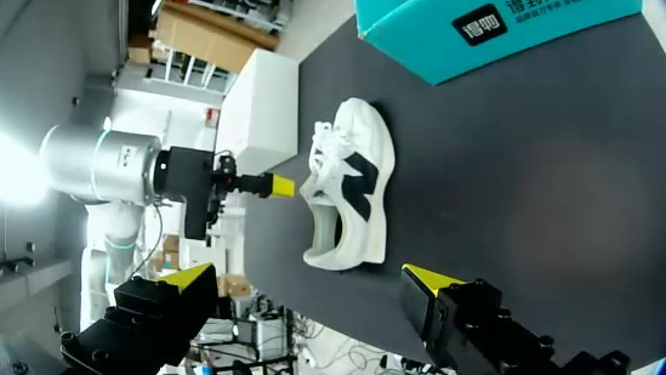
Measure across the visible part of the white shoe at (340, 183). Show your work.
True span ~ 12.1 cm
Edge pixels: (307, 180), (384, 188)
Apparent span = sqrt((384 - 307)**2 + (188 - 180)**2) = 77 px
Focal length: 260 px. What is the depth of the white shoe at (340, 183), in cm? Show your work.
Depth = focal length * true span / apparent span = 260 * 12.1 / 77 = 40.9 cm
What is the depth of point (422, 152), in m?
0.352
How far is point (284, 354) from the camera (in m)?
1.822
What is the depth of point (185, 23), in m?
2.647
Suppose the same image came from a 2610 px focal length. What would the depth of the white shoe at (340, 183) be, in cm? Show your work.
Depth = focal length * true span / apparent span = 2610 * 12.1 / 77 = 410.1 cm
